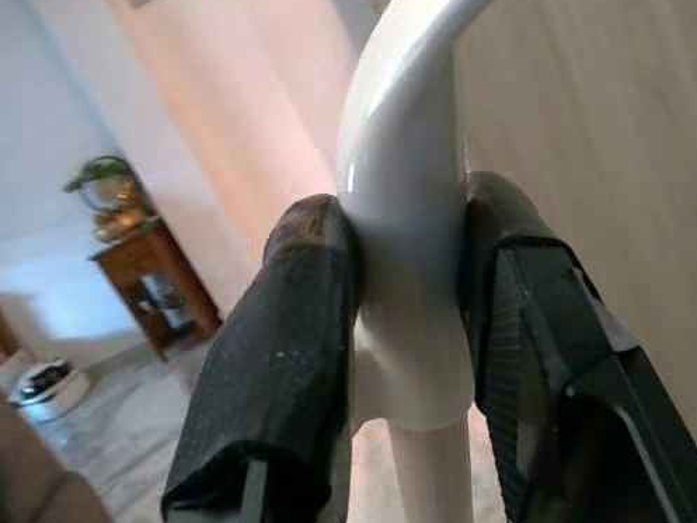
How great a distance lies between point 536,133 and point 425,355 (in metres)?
0.923

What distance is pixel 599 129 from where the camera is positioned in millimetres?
932

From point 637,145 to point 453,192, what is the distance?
99.6 cm

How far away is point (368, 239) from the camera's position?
0.086m

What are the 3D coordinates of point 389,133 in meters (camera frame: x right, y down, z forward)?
(0.005, -0.017, 0.074)

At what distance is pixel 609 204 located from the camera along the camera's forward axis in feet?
3.224

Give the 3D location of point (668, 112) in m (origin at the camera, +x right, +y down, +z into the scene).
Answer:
(0.530, -0.247, 0.914)

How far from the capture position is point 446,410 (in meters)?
0.111

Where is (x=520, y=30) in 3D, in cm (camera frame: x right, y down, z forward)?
(27.4, -36.8, 87.4)

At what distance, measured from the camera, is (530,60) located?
893mm

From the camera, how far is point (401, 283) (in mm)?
91

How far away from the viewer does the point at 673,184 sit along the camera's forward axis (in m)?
0.961

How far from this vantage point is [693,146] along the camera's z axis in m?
0.933

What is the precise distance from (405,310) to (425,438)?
0.034 metres

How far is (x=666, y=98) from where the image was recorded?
905 millimetres
